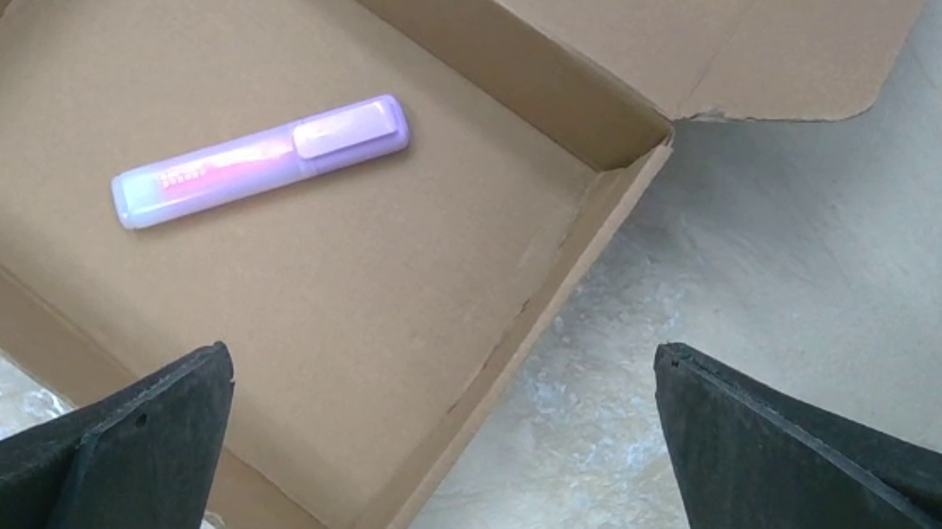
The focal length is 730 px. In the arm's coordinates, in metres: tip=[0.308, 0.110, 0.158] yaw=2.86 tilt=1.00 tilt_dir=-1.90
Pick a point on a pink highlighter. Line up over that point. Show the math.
Pink highlighter: at (261, 160)
Where the gripper would land: (425, 342)
Offset right in the image ≈ -0.065 m
Offset up in the image ≈ 0.071 m
Image right, in the arm's axes = (cos(yaw), sin(yaw)) = (cos(2.86), sin(2.86)) = (-0.961, 0.278)
Image up, in the arm's axes = (-sin(yaw), cos(yaw)) = (-0.278, -0.961)
Move = offset right × image right + offset up × image up = -0.065 × (-0.961, 0.278) + 0.071 × (-0.278, -0.961) = (0.043, -0.086) m
Goal = tip + move = (0.308, 0.110) + (0.043, -0.086) = (0.351, 0.024) m
Distance to move = √(0.043² + (-0.086)²) = 0.096 m
Lined up already (within 0.02 m)? 0.096 ≥ 0.02, so no
